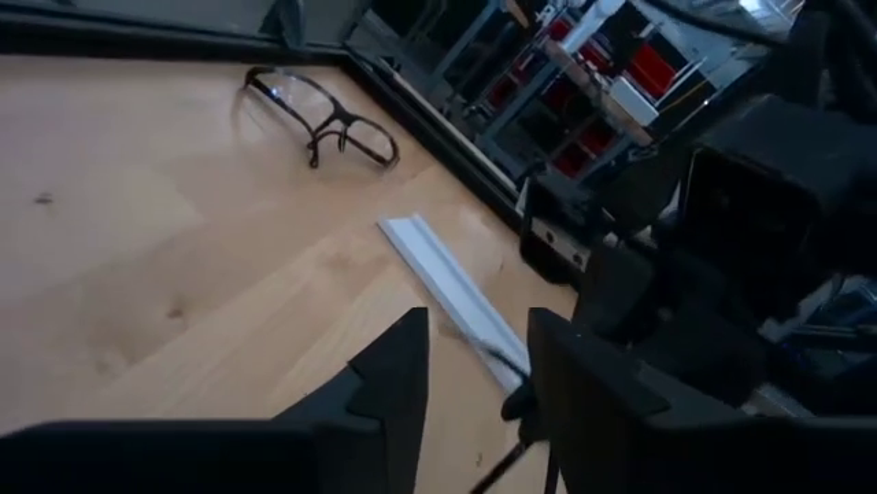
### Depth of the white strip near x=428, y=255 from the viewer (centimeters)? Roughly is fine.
37 centimeters.

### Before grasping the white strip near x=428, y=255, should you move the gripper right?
Nope.

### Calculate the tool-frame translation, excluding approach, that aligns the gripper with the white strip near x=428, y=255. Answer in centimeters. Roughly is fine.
2 centimeters to the left, then 7 centimeters down.

